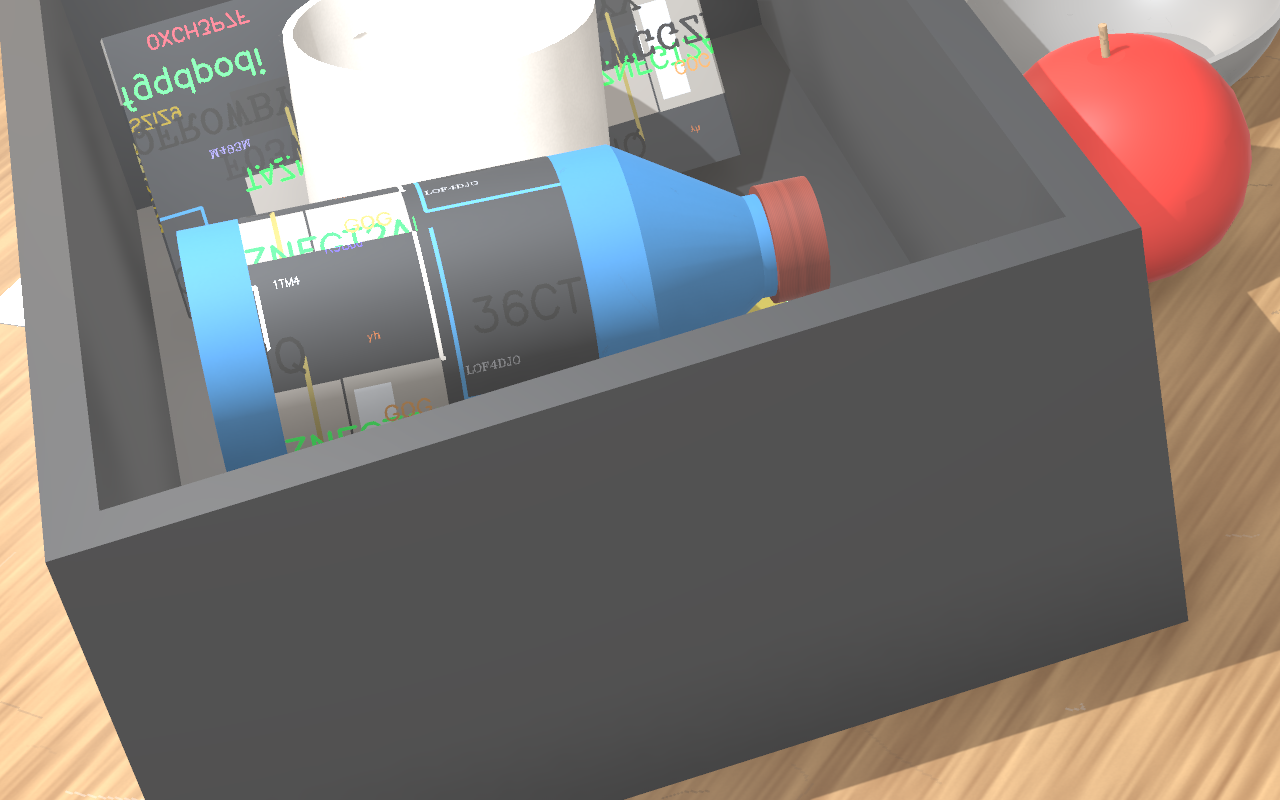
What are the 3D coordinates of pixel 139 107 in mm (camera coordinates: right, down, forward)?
(-158, -92, 885)

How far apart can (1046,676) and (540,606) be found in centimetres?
13.5

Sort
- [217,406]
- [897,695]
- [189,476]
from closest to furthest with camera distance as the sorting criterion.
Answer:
[217,406] < [897,695] < [189,476]

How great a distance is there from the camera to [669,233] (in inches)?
26.44

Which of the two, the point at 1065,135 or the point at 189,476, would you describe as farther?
the point at 189,476

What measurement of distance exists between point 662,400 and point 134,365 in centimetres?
23.5

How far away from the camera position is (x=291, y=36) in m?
0.80

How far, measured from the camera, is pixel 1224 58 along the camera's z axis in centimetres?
86.9

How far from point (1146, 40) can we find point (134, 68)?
0.31 meters

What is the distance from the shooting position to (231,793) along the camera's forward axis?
0.67 meters

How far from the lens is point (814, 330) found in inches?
25.16

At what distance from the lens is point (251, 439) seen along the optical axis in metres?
0.66

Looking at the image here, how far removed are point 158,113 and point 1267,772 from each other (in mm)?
414

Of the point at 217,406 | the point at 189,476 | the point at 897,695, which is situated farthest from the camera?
the point at 189,476

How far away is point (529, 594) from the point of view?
0.66 metres

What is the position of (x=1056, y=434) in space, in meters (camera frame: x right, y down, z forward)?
(0.100, 0.008, 0.671)

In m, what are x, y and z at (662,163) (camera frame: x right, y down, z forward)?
(0.007, -0.077, 0.907)

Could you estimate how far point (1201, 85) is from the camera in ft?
2.63

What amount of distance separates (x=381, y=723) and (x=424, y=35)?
26.2 centimetres

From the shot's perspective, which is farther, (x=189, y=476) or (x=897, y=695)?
(x=189, y=476)

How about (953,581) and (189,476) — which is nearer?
(953,581)

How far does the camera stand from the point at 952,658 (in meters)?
0.70

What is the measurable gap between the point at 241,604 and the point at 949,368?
0.17 metres
